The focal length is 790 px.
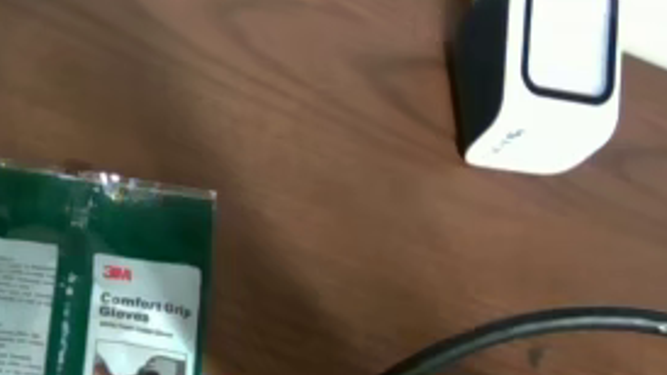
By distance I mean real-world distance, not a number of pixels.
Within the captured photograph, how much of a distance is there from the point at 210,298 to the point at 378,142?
163 millimetres

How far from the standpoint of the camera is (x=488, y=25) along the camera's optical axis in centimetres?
54.5

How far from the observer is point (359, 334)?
475 millimetres

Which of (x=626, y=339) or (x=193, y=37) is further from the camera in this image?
(x=626, y=339)

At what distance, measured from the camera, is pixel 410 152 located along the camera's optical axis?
543 mm

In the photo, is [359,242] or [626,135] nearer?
[359,242]

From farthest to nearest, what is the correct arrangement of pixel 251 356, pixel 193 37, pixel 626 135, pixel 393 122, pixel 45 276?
1. pixel 626 135
2. pixel 393 122
3. pixel 193 37
4. pixel 251 356
5. pixel 45 276

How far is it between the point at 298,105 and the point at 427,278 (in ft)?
0.44

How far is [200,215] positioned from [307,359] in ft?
0.33

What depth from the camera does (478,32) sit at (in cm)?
55.8

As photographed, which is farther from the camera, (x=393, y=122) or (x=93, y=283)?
(x=393, y=122)

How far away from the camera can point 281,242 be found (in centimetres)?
47.3

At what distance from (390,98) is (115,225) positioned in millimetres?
219

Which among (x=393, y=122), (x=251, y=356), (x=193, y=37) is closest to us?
(x=251, y=356)

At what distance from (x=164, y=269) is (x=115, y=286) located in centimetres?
3.0

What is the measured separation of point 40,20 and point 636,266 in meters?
0.43

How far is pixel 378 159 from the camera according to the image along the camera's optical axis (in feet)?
1.73

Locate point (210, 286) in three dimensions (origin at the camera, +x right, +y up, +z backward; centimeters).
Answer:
(-7.0, -5.5, -44.0)

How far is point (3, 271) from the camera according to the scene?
381 mm

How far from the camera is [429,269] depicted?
516 mm

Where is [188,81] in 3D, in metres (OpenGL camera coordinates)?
(-0.090, 0.065, -0.482)

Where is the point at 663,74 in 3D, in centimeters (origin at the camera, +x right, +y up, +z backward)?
(25.5, 9.0, -69.1)

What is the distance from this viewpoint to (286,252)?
0.47 m
